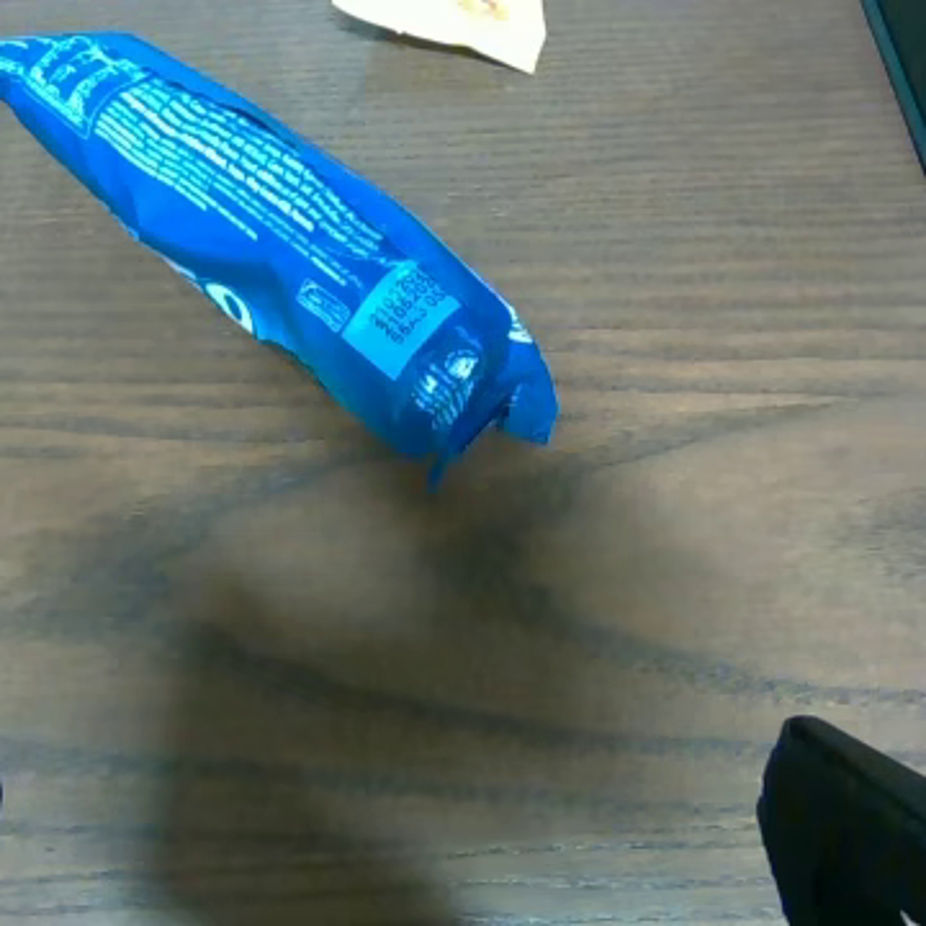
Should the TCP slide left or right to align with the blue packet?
Left
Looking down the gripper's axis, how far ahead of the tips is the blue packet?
~123 mm
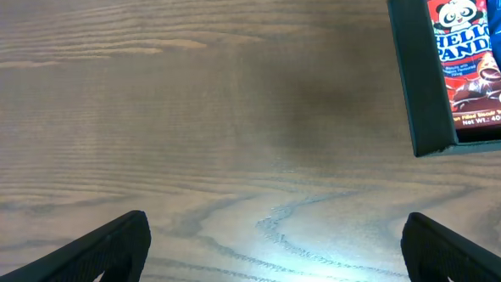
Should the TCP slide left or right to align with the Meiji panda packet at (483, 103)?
Right
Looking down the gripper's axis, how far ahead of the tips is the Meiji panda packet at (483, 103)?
~142 mm
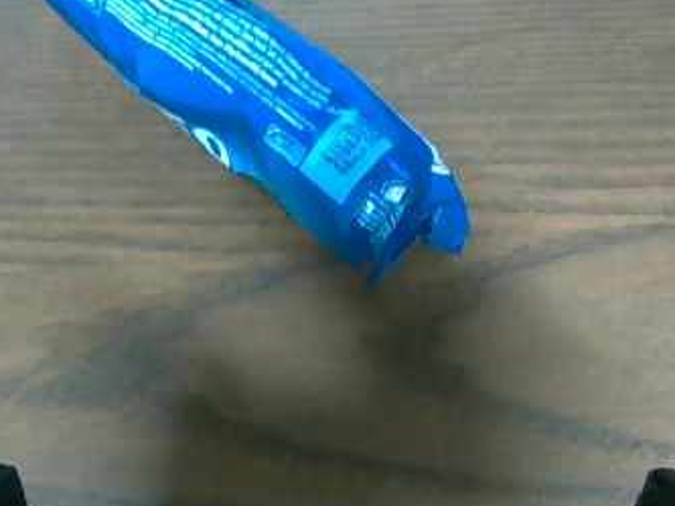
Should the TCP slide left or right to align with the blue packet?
Left
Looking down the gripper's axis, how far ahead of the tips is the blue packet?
~121 mm
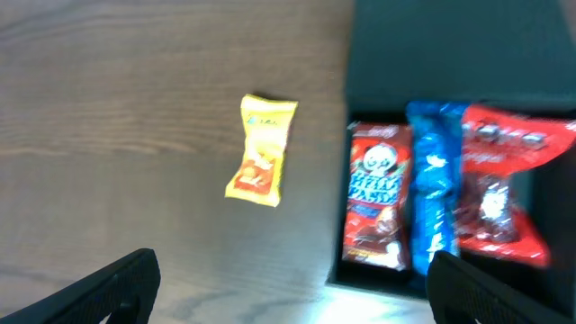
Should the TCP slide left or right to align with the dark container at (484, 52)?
Right
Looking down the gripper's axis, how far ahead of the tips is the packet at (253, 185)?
~232 mm
